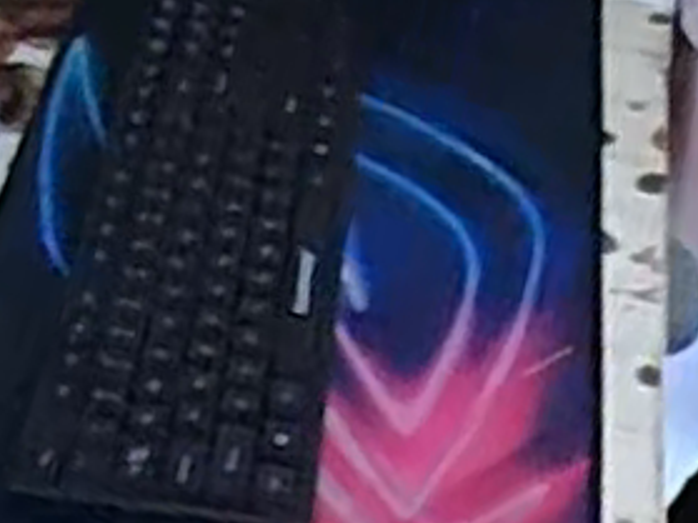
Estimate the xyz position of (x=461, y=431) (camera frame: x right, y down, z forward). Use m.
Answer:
(0.048, 0.074, 0.719)

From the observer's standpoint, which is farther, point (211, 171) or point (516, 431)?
point (211, 171)

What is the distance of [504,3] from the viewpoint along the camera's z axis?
959 mm

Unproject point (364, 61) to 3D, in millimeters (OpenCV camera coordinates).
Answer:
(8, -107, 882)

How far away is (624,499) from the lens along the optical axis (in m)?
0.70

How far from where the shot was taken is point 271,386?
2.339 ft

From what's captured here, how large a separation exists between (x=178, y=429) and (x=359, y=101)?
245 mm

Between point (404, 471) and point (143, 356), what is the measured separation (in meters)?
0.12

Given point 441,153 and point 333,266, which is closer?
point 333,266

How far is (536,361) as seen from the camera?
2.441 ft

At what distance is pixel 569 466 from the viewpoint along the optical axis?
709 millimetres

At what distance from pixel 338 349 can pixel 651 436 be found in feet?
0.46

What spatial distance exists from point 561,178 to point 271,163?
6.05 inches

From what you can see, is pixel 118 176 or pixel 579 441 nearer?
pixel 579 441

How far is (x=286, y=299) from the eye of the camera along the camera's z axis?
74.7cm

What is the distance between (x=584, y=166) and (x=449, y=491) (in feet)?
0.79

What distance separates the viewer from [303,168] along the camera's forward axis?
80.8 centimetres

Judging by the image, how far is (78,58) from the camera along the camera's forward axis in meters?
0.89

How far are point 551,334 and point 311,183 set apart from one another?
5.45 inches

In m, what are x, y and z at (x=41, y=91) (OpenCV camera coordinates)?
(-0.168, -0.093, 0.886)

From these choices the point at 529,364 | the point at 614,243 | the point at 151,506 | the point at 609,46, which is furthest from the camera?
the point at 609,46

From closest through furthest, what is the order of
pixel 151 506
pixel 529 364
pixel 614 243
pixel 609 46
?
pixel 151 506
pixel 529 364
pixel 614 243
pixel 609 46

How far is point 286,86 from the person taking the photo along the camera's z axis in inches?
33.78
